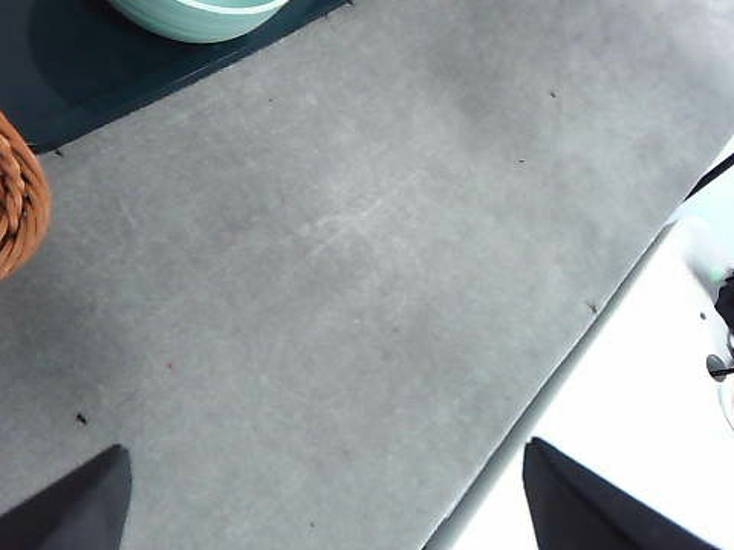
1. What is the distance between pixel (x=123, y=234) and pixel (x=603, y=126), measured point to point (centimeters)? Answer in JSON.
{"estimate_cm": 37.2}
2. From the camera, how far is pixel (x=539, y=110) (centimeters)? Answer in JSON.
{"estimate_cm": 50.2}
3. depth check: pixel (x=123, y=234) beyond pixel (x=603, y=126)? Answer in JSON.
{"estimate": false}
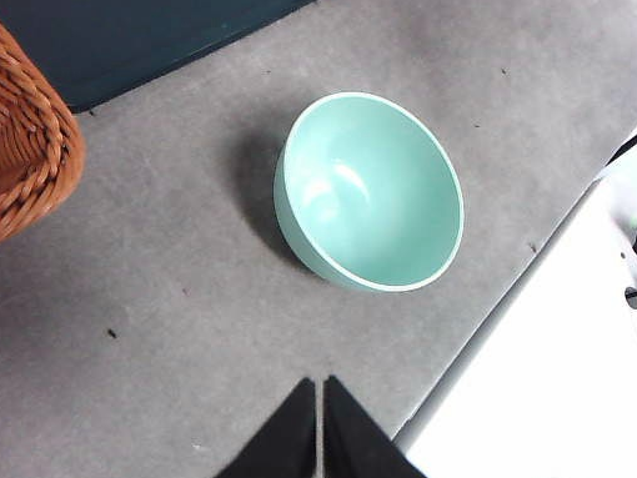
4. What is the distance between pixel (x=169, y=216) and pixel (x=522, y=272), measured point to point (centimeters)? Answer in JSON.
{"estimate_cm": 27.2}
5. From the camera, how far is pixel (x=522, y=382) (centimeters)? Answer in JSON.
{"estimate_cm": 40.0}
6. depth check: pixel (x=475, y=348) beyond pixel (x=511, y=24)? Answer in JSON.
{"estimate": false}
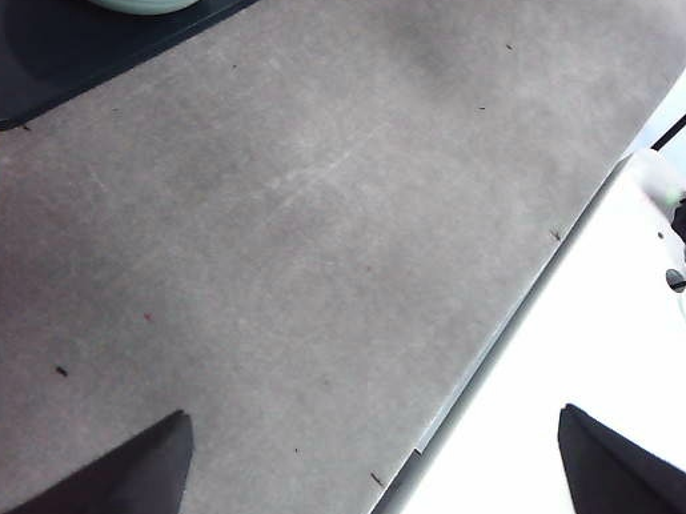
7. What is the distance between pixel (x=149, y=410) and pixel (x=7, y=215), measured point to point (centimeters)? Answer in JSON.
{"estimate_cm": 11.1}
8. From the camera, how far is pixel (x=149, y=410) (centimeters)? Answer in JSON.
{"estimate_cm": 28.1}
